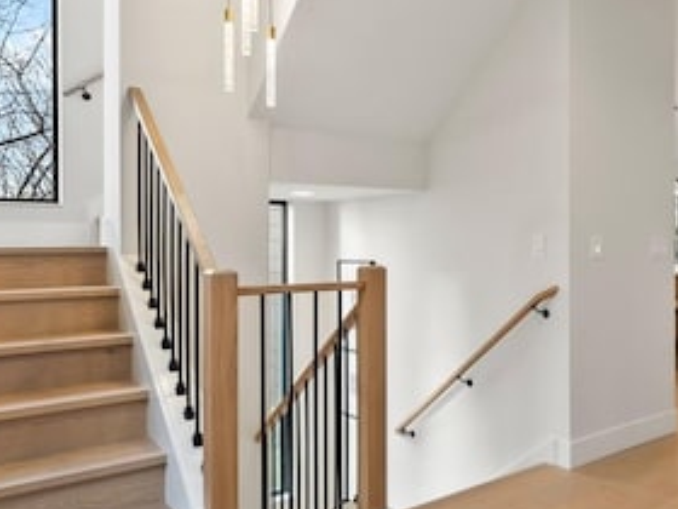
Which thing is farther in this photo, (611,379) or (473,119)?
(473,119)

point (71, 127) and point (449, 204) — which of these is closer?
point (449, 204)

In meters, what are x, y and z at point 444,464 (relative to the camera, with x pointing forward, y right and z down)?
(4.62, 0.76, 1.46)

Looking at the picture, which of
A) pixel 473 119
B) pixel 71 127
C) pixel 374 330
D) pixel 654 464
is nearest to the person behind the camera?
pixel 374 330

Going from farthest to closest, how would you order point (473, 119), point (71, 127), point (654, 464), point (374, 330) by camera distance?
point (71, 127) → point (473, 119) → point (654, 464) → point (374, 330)

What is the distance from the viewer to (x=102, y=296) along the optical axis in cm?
355

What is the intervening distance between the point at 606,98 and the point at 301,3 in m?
1.76

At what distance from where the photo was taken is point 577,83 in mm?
3566

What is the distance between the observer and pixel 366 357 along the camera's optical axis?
9.32 ft

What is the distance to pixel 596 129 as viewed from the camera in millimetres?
3633

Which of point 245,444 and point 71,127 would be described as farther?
point 71,127

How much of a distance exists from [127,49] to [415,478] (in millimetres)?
3365

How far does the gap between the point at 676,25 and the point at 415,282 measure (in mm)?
2752

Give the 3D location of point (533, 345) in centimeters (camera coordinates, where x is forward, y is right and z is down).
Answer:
(379, 116, 54)

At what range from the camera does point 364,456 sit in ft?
9.43

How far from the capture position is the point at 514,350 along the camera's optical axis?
397cm

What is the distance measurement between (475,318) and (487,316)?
0.47 feet

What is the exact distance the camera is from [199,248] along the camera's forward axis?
9.17 feet

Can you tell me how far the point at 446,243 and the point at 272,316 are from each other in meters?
1.83

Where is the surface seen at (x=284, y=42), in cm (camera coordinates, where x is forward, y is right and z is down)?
(392, -25, -117)

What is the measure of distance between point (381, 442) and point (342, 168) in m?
2.23

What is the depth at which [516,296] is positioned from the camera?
13.0 ft

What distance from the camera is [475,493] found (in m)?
3.29
